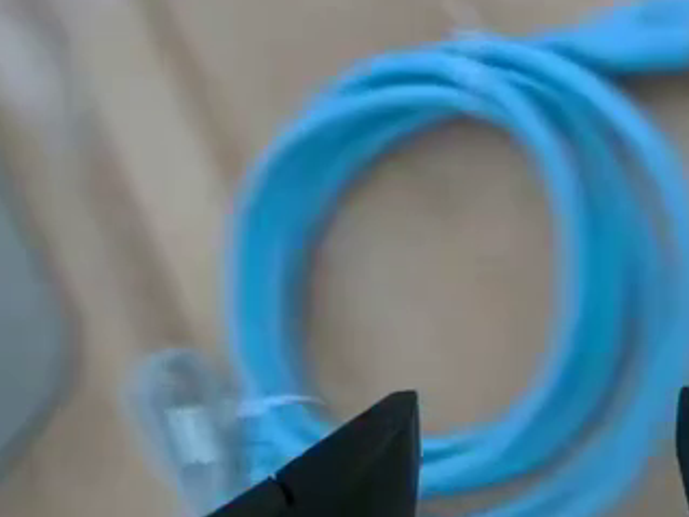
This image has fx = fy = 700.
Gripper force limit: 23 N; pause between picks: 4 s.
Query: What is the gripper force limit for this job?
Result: 23 N
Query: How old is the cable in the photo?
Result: The photo can't show how old the cable is.
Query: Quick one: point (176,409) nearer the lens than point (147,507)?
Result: Yes.
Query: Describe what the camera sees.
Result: A blue cable is looped into a coil on a light brown surface, with a clear plug at the lower left. Part of a grey object shows at the left edge, and black gripper parts show at the bottom and right. The view is quite blurry.
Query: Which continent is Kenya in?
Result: Kenya is in Africa.
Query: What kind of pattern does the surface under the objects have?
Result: Blurry brown streaks, like wood grain
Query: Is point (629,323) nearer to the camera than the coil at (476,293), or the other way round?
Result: Point (629,323).
